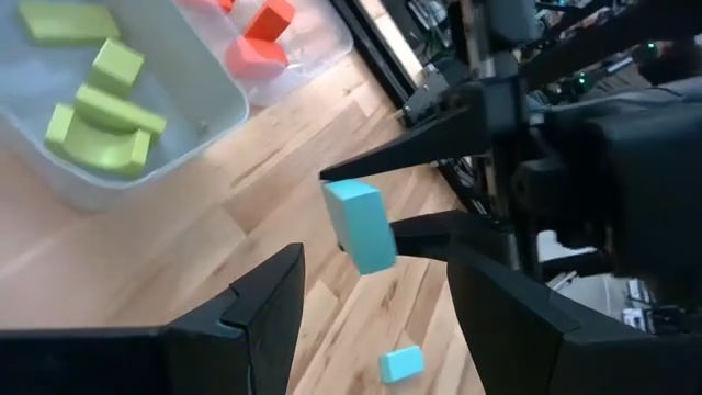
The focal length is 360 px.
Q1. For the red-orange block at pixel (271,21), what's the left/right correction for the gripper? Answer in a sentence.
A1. Measured sideways from the fingers, the position of the red-orange block at pixel (271,21) is 10 centimeters left.

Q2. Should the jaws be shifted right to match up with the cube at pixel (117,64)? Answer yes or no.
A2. No

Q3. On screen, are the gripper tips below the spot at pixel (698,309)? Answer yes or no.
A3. No.

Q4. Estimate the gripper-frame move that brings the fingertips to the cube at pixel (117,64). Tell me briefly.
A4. Move 20 centimeters left, 6 centimeters up and 20 centimeters forward.

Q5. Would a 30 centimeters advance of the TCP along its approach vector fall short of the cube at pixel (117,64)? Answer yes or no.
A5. No

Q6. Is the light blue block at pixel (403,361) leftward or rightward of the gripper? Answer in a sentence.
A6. With the gripper as reference, the light blue block at pixel (403,361) sits to the right.

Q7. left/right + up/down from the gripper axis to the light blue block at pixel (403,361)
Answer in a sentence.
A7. It's 5 centimeters right and 26 centimeters down in the gripper's frame.

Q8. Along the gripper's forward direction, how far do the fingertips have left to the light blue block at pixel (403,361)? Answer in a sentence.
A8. The fingertips would draw even with the light blue block at pixel (403,361) after a forward move of 23 centimeters.

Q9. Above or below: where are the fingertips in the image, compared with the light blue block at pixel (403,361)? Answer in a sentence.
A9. The fingertips appear above the light blue block at pixel (403,361) in the image.

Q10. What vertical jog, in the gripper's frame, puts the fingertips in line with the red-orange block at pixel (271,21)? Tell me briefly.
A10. Move 11 centimeters up.

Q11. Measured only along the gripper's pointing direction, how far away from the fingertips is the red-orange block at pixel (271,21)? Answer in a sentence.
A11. The along-axis distance from the fingertips to the red-orange block at pixel (271,21) works out to 33 centimeters.

